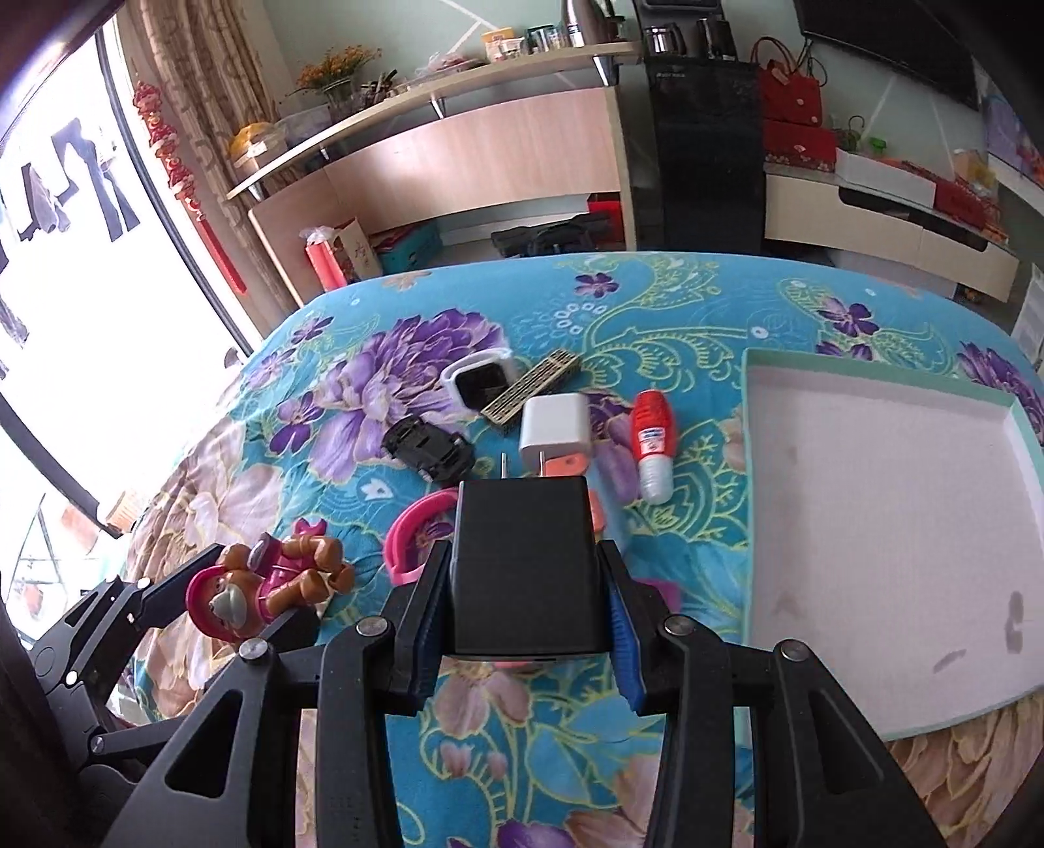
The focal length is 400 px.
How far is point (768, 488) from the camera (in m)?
0.20
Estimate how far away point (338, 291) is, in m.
0.53
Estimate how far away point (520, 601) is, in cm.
8.9
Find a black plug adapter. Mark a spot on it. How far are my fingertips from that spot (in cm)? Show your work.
Where the fingertips would meet: pixel (523, 558), depth ≈ 12.9 cm
Black plug adapter: pixel (527, 584), depth ≈ 9.1 cm
Ahead = object depth - fingertip depth = 9.1 - 12.9 = -3.8 cm
Right of the fingertips ≈ 0.1 cm
Down from the fingertips ≈ -0.4 cm
Straight-line distance = √(ahead² + right² + down²) = √((-3.8)² + 0.1² + (-0.4)²) = 3.8 cm
